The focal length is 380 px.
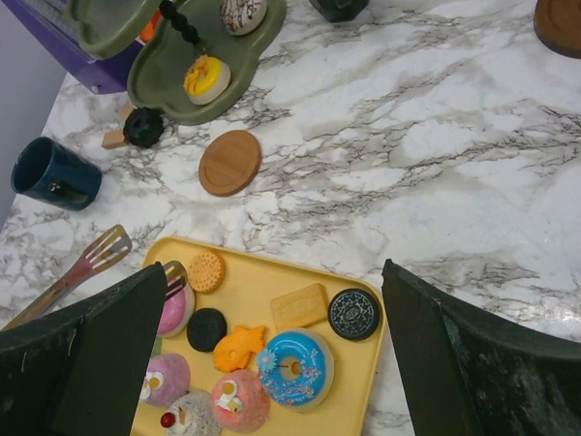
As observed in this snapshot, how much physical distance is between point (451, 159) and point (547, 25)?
0.152 meters

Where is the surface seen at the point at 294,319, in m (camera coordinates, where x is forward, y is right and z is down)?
(0.362, 0.004, 0.097)

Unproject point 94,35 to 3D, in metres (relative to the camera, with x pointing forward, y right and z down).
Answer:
(0.467, -0.242, -0.226)

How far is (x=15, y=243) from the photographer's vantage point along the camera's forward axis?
638 millimetres

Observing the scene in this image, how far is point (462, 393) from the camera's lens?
82mm

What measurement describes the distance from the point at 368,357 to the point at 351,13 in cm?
39.2

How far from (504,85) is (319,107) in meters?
0.192

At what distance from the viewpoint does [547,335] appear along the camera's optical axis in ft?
0.259

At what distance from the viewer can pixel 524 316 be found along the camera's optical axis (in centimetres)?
29.2

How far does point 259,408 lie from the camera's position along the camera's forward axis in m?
0.341

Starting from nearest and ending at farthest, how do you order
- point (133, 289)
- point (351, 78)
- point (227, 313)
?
point (133, 289)
point (227, 313)
point (351, 78)

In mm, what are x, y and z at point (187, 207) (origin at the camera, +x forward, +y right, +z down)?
(489, -133, -13)

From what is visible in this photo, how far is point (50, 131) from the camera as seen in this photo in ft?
2.341

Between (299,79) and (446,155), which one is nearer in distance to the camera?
(446,155)

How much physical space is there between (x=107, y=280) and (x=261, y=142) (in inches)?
10.95

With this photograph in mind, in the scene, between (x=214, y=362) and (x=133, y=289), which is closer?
(x=133, y=289)

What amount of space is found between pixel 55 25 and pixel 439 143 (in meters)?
0.564

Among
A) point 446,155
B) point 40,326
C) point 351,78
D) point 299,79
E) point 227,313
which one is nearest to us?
point 40,326

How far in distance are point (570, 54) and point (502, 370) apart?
39.2cm

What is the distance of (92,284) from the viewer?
520mm

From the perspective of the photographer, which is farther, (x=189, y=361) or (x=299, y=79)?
(x=299, y=79)

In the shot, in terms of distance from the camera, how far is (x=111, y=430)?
10.2 cm

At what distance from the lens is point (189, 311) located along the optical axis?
412 millimetres
